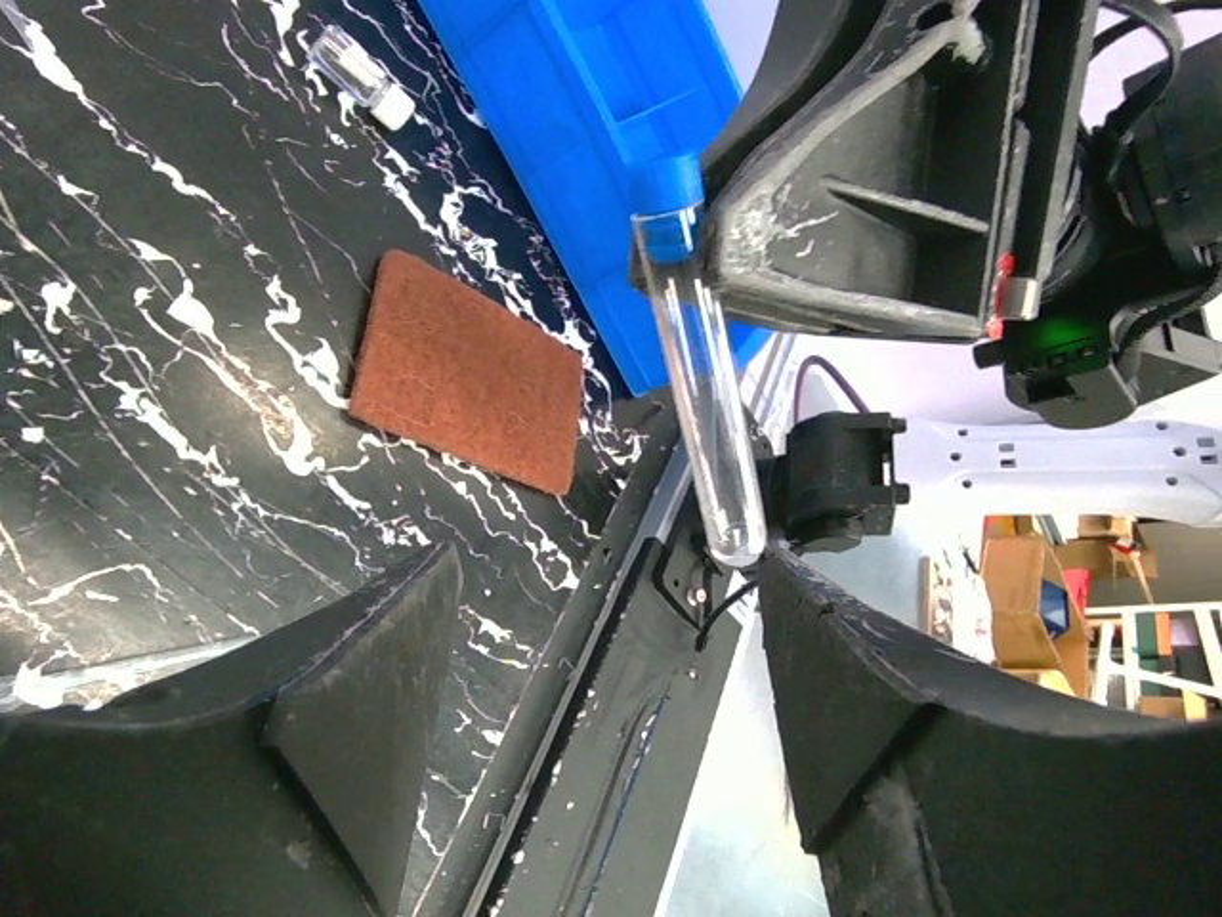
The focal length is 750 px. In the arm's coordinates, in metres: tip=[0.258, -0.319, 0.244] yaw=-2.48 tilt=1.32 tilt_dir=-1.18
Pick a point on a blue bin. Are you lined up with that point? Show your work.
Blue bin: pixel (587, 86)
Where the gripper would land if lowered vertically: (188, 638)
Offset right in the image ≈ 0.121 m
Offset up in the image ≈ 0.315 m
Image right, in the arm's axes = (cos(yaw), sin(yaw)) = (cos(-2.48), sin(-2.48)) = (-0.789, -0.614)
Image up, in the arm's axes = (-sin(yaw), cos(yaw)) = (0.614, -0.789)
Move = offset right × image right + offset up × image up = 0.121 × (-0.789, -0.614) + 0.315 × (0.614, -0.789) = (0.098, -0.323) m
Target = tip + move = (0.258, -0.319) + (0.098, -0.323) = (0.356, -0.642) m
Distance to move = √(0.098² + (-0.323)²) = 0.338 m
Lined up (within 0.02 m)? 0.338 ≥ 0.02, so no
